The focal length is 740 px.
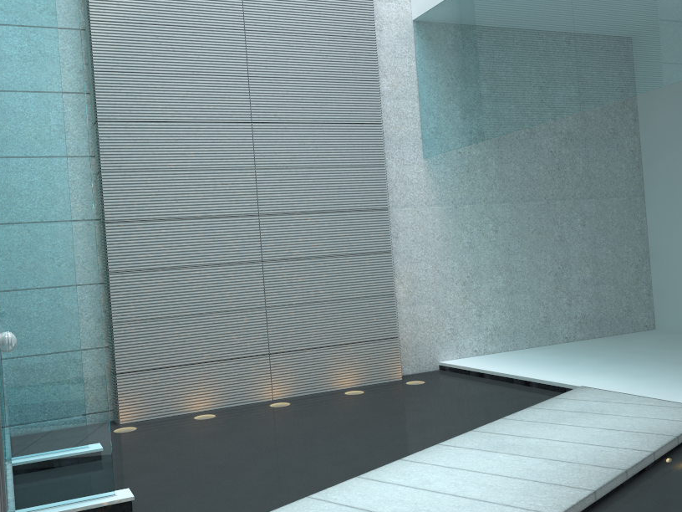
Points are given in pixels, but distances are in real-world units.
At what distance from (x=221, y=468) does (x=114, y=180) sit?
6.75 feet

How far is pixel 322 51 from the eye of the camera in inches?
204

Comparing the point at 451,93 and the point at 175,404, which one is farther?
the point at 451,93

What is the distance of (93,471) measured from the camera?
2.83 m

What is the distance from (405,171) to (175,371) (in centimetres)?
228

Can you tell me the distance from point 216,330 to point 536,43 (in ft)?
8.79

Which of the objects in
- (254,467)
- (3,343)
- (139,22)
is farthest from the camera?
(139,22)

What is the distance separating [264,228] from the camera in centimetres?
496

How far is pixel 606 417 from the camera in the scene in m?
3.51

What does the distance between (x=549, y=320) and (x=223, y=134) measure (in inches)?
123

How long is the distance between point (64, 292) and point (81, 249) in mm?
173

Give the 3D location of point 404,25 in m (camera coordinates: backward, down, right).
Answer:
(-5.70, -1.77, 0.49)

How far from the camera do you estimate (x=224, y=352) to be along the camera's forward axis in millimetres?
4811

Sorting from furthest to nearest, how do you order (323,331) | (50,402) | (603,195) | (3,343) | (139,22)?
(603,195) → (323,331) → (139,22) → (50,402) → (3,343)

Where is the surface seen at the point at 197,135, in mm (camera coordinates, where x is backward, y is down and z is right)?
(-4790, -777, -928)

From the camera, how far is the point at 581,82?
4.16m

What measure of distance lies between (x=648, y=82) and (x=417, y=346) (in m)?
2.65

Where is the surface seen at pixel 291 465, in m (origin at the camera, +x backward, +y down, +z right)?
(-3.32, 0.94, -0.22)

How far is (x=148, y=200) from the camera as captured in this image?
4.65 metres

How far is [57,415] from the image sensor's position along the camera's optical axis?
279 cm

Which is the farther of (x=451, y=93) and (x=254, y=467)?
(x=451, y=93)

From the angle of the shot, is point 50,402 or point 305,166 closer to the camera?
point 50,402

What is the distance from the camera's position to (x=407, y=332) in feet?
18.4
